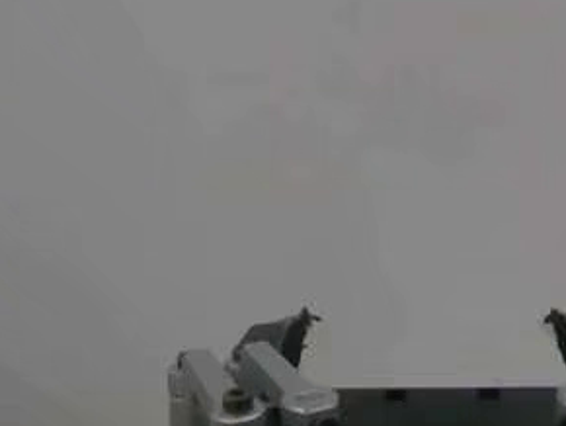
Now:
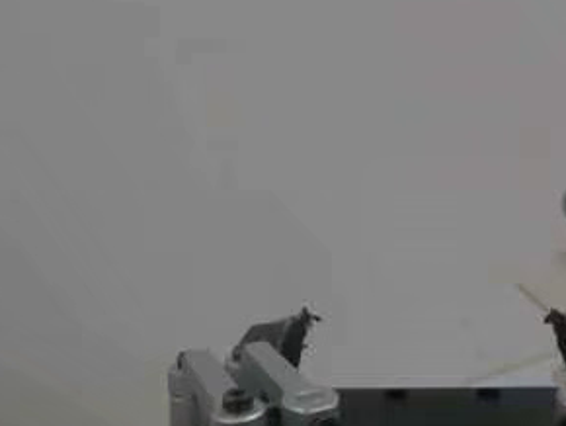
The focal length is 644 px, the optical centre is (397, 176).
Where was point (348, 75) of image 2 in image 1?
[371, 103]
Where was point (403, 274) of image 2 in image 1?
[423, 299]
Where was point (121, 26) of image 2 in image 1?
[151, 54]
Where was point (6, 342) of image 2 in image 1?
[34, 361]
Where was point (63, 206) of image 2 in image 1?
[91, 228]
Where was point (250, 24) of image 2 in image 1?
[276, 52]
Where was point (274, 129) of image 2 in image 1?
[297, 156]
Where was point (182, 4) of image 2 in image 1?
[210, 33]
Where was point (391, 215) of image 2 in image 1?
[412, 241]
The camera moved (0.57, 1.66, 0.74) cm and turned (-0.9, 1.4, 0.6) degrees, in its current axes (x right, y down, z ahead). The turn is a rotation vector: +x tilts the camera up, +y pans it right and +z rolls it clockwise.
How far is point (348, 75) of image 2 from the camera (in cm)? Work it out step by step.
Match in image 1: (371, 103)
Lens distortion: small
Corrected for the turn = (371, 103) rotated by (0.9, -1.4, -0.6) degrees = (354, 93)
Shift in y = 93 − 75 = 18 px
Pixels from centre = 93 − 176 = -83 px
Depth = (focal length × move down − pixels from centre × move ahead) / shift = (644 × 1.66 − (-83) × 0.74) / 18 = (1069.04 − (-61.42)) / 18 = 1130.46 / 18 = 62.8 cm
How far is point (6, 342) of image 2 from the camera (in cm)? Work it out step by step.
Match in image 1: (34, 361)
Lens distortion: small
Corrected for the turn = (34, 361) rotated by (0.9, -1.4, -0.6) degrees = (17, 357)
Shift in y = 357 − 342 = 15 px
Pixels from centre = 357 − 176 = 181 px
Depth = (focal length × move down − pixels from centre × move ahead) / shift = (644 × 1.66 − 181 × 0.74) / 15 = (1069.04 − 133.94) / 15 = 935.1 / 15 = 62.3 cm
